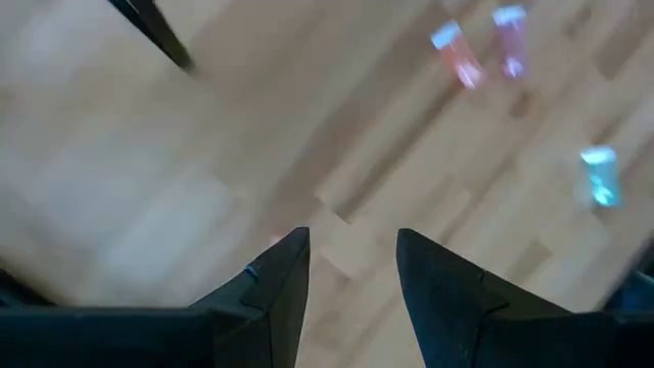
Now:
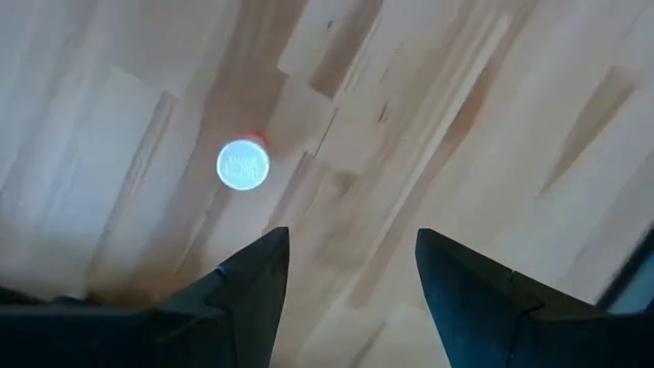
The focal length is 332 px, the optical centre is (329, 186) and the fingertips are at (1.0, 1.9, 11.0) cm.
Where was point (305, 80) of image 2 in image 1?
[333, 207]
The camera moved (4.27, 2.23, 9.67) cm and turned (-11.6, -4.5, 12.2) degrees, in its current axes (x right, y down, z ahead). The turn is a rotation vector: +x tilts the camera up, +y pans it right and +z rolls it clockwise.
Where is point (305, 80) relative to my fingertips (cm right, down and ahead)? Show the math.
Same point in image 1: (333, 207)
Lens distortion: small
Without the rotation = (333, 207) rotated by (11.6, 4.5, -12.2) degrees = (356, 136)
Disparity in y = 136 − 80 = 56 px
Pixels from centre = 136 − 186 = -50 px
Depth = (focal length × move down − pixels from centre × move ahead) / disparity = (332 × 2.23 − (-50) × 9.67) / 56 = (740.36 − (-483.5)) / 56 = 1223.86 / 56 = 21.9 cm
Right of the camera = (x − centre x) × depth / focal length = (305 − 329) × 21.9 / 332 = -1.6 cm
Down from the camera = (y − centre y) × depth / focal length = (80 − 186) × 21.9 / 332 = -7.0 cm
Offset = (right, down, depth) − fingertips = (-1.6, -7.0, 21.9) − (1.0, 1.9, 11.0) = (-2.6, -8.9, 10.9) cm
Between the fingers? no
